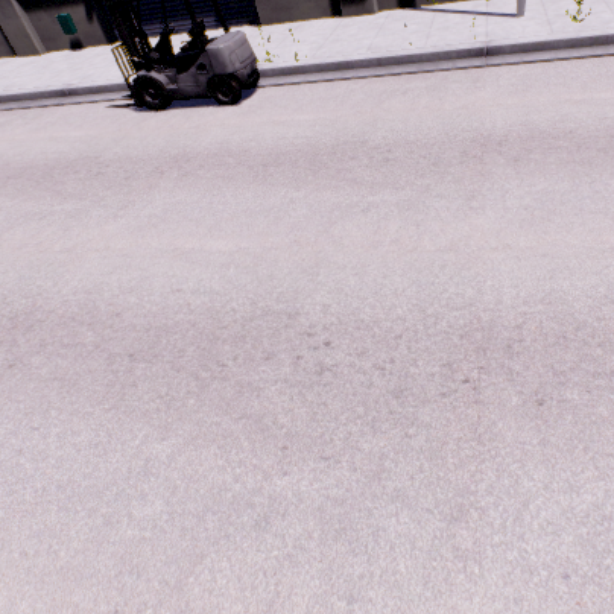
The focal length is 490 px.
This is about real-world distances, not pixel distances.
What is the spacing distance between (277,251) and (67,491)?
9.83 ft

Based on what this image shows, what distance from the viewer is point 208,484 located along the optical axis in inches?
152

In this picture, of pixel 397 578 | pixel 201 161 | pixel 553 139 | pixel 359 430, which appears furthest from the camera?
pixel 201 161

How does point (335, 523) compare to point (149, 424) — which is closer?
point (335, 523)

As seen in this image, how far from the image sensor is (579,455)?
325cm

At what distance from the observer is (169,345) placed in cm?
503

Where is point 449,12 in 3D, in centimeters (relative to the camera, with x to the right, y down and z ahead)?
(348, -722, 1088)

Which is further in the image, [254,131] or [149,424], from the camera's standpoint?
[254,131]

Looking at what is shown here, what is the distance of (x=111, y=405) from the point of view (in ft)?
15.3

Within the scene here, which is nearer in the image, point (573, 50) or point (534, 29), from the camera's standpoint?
point (573, 50)

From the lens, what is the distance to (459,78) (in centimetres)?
844

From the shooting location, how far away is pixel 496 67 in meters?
8.46

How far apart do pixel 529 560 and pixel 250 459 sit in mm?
2026

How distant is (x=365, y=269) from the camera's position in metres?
5.15

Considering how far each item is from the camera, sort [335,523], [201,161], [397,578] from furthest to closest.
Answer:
[201,161], [335,523], [397,578]

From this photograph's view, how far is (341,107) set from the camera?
28.1 feet

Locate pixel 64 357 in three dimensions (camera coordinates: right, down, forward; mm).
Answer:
(-2374, 466, 5273)

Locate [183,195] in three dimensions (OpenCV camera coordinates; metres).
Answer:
(-1.79, -1.69, 7.33)

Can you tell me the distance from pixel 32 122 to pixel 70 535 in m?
10.7

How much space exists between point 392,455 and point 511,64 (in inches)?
318

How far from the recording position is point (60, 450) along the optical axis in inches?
175

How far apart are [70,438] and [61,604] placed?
4.32ft

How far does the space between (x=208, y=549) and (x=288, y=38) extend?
39.0ft
